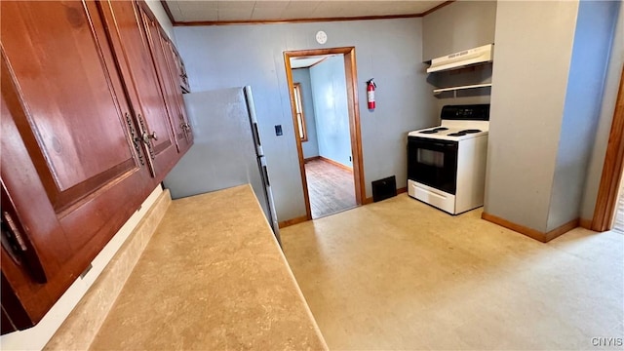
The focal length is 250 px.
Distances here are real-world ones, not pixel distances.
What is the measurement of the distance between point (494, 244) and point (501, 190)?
55cm

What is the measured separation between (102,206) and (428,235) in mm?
2705

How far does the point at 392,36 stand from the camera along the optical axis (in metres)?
3.12

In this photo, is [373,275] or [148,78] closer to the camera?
[148,78]

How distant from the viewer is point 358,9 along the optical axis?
2.66m

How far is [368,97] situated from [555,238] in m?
2.33

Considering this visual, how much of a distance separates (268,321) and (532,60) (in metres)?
2.64

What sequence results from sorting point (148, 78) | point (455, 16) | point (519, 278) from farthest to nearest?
point (455, 16) > point (519, 278) > point (148, 78)

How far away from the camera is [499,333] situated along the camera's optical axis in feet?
4.89

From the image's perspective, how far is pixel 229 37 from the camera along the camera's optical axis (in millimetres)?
2596

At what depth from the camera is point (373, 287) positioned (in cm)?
198

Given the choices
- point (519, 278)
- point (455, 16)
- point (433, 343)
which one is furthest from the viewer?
point (455, 16)

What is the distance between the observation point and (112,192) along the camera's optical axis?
0.51m

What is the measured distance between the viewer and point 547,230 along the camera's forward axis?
7.27ft

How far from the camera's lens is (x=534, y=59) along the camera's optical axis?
6.55 ft

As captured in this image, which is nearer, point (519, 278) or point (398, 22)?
point (519, 278)

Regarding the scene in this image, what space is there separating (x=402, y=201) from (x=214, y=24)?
120 inches

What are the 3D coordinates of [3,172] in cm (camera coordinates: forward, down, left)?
(29, 0, 36)

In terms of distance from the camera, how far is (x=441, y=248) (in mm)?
2354

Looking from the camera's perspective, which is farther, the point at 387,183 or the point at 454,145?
the point at 387,183

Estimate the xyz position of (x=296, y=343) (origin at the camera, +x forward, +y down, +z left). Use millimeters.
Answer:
(624, 416, 37)

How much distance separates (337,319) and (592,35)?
2.78 m

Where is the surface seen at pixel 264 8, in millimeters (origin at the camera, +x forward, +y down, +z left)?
(2330, -1547, 438)
